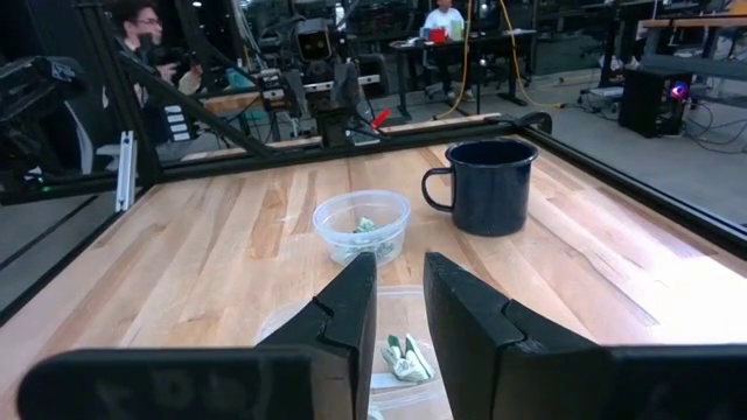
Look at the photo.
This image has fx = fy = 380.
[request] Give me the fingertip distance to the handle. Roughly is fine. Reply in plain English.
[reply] The handle lies roughly 36 centimetres from the fingertips.
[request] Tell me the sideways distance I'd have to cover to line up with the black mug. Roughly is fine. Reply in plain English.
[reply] With respect to the gripper tips, the lateral displacement of the black mug is 13 centimetres right.
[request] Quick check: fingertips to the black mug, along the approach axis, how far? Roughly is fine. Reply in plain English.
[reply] In the gripper's forward direction, the gap from the tips to the black mug measures 29 centimetres.
